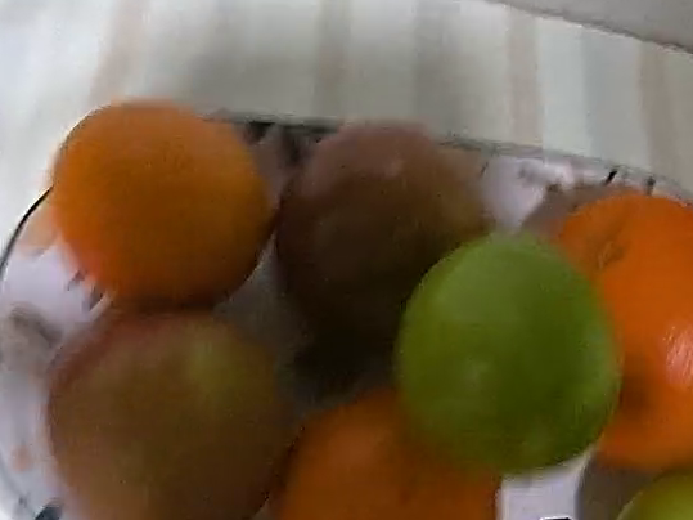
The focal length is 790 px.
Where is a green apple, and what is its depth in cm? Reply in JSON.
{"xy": [505, 352], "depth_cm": 16.0}
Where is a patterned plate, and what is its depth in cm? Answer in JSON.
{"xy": [8, 413], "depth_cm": 22.4}
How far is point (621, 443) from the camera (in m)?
0.200
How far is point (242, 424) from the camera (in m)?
0.188
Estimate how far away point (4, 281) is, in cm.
23.2
